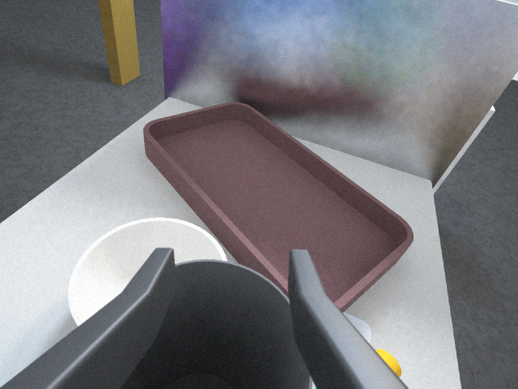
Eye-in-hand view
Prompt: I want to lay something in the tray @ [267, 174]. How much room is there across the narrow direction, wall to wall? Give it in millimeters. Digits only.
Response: 205

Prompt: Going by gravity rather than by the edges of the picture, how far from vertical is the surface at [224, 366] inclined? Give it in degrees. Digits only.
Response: 4

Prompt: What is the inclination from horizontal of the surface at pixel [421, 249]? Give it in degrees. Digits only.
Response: 0

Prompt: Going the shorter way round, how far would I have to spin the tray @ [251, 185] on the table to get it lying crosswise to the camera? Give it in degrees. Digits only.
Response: 50

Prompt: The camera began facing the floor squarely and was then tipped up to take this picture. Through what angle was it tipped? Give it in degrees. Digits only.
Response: 48

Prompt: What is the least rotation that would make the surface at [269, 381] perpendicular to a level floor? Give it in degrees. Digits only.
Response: 2

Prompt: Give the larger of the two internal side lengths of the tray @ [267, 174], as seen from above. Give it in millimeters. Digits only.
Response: 396

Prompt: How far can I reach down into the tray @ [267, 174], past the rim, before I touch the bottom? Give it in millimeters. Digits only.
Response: 35

